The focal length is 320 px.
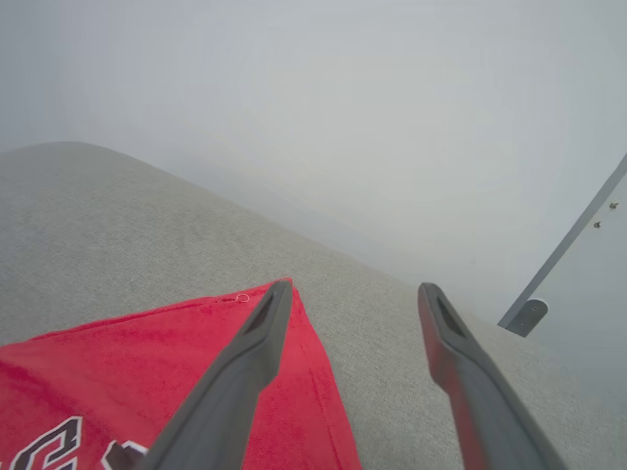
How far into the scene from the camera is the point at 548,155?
1.392ft

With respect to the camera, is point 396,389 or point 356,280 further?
point 356,280

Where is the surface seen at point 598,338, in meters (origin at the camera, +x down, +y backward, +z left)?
(0.208, -0.580, -0.567)

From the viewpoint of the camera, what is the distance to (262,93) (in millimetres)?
628

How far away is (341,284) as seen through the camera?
380 millimetres

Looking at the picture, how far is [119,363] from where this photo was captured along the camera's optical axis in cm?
27.3

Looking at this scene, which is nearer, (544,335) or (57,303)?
(57,303)

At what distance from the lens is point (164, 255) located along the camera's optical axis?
0.373 meters

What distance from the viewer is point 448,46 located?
0.424m

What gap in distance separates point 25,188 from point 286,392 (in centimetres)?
42.8

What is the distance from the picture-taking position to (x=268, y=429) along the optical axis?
0.805ft

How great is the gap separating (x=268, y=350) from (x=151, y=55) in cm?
83.3

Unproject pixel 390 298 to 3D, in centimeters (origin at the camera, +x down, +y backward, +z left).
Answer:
(7.5, -37.4, -9.0)

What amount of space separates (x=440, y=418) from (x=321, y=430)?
105 mm

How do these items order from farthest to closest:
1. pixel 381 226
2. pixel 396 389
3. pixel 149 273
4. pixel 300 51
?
pixel 381 226
pixel 300 51
pixel 149 273
pixel 396 389

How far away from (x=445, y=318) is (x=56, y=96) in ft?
4.231

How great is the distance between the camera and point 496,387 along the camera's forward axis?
6.5 centimetres
